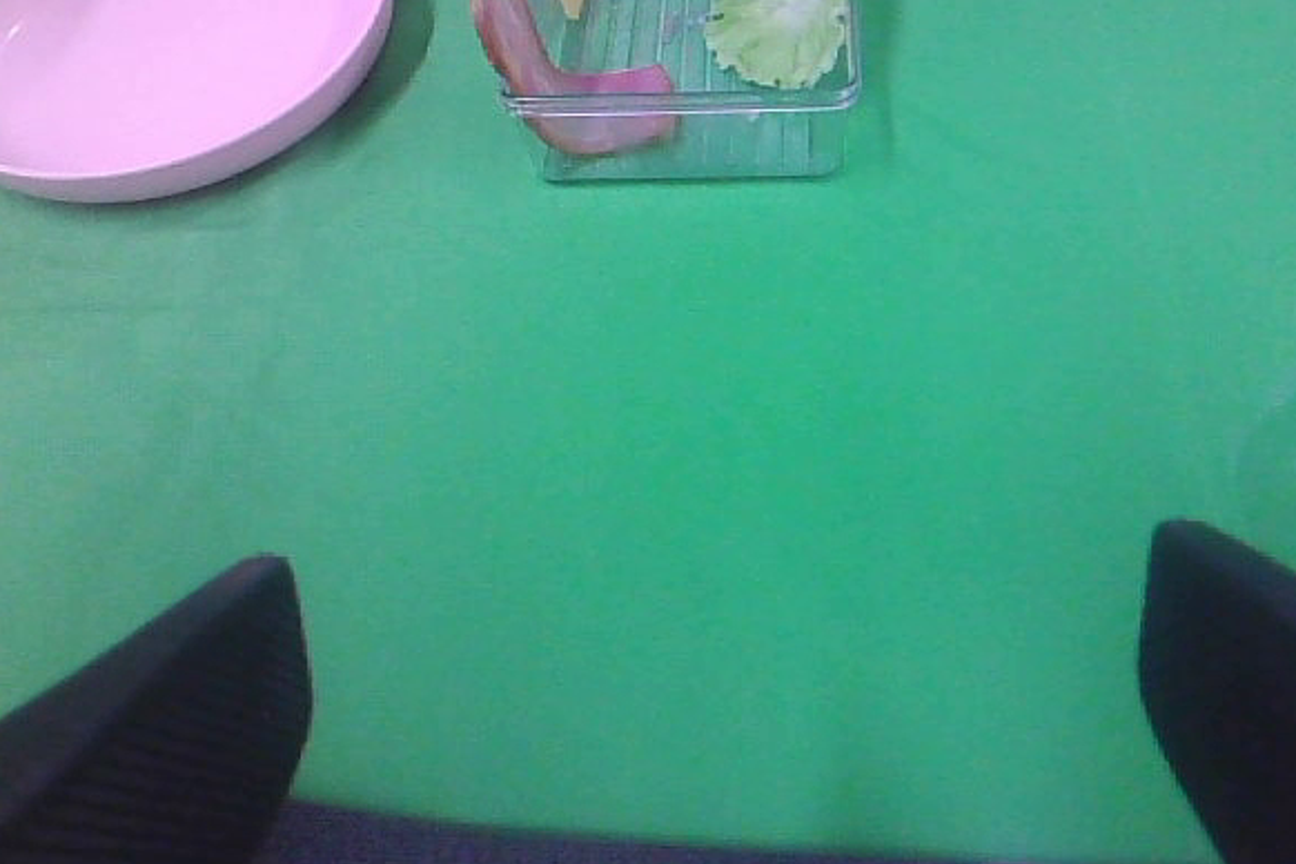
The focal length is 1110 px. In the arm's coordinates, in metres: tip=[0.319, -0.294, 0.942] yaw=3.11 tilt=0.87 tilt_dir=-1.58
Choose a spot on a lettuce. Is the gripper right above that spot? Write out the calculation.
Lettuce: at (782, 1)
Spot straight below the gripper: (705, 819)
Gap right in the picture: about 0.036 m
Gap up in the picture: about 0.332 m
Picture right, in the arm's axes = (cos(yaw), sin(yaw)) = (cos(3.11), sin(3.11)) = (-1.000, 0.032)
Picture up, in the arm's axes = (-sin(yaw), cos(yaw)) = (-0.032, -1.000)
Move = gap right * picture right + gap up * picture up = 0.036 * (-1.000, 0.032) + 0.332 * (-0.032, -1.000) = (-0.047, -0.331) m
New position = tip + move = (0.319, -0.294) + (-0.047, -0.331) = (0.272, -0.625) m
Length of the move = sqrt((-0.047)^2 + (-0.331)^2) = 0.334 m
Lined up (within 0.02 m)? 0.334 >= 0.02, so no
